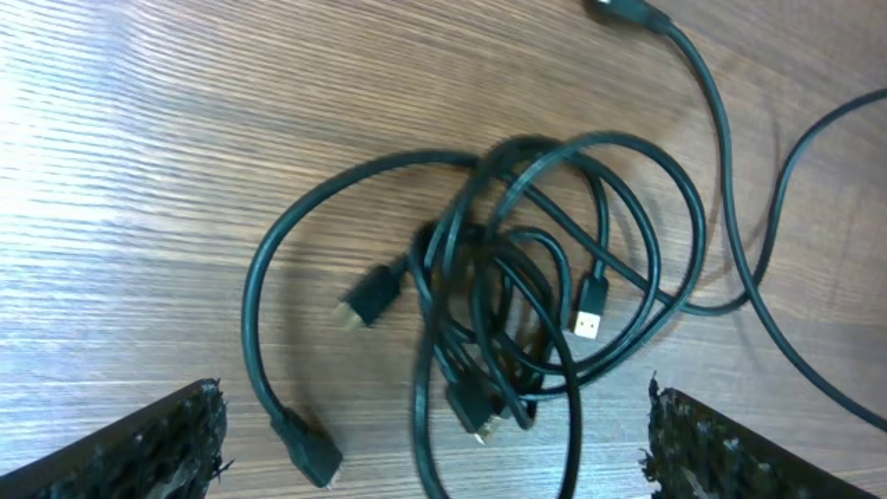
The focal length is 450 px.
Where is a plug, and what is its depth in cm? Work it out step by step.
Position in the image: (596, 286)
Edges: (583, 336), (597, 278)
Size in the image = √((597 − 583)² + (336 − 278)²) = 60 px
Actual size ≈ 3.0 cm
Distance from the camera = focal length × actual size ÷ size in the image = 450 × 3.0 ÷ 60 = 22.5 cm
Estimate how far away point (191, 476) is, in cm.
8.4
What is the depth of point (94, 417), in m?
0.155
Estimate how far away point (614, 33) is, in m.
0.223
